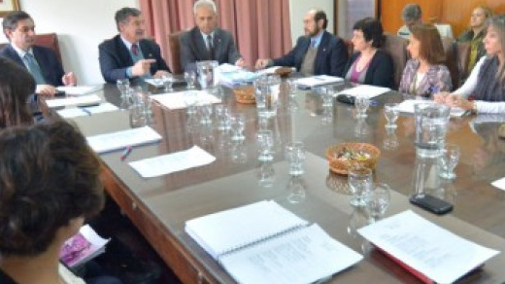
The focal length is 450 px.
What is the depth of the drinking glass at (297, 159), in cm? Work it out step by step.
Edges: (295, 142), (295, 176)
Real size ≈ 11.6 cm
Apparent size = 176 - 142 = 34 px
Depth = focal length × real size / apparent size = 450 × 11.6 / 34 = 153.5 cm
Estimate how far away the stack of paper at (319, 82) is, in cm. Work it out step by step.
Edges: (295, 84), (343, 78)
Real size ≈ 33.5 cm
Apparent size = √((343 - 295)² + (84 - 78)²) = 48 px
Depth = focal length × real size / apparent size = 450 × 33.5 / 48 = 314.1 cm
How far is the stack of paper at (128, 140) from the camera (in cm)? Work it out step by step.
Edges: (90, 146), (159, 133)
Real size ≈ 29.6 cm
Apparent size = √((159 - 90)² + (146 - 133)²) = 70 px
Depth = focal length × real size / apparent size = 450 × 29.6 / 70 = 190.3 cm
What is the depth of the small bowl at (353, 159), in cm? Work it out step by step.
Edges: (327, 162), (379, 152)
Real size ≈ 18.2 cm
Apparent size = √((379 - 327)² + (162 - 152)²) = 53 px
Depth = focal length × real size / apparent size = 450 × 18.2 / 53 = 154.5 cm
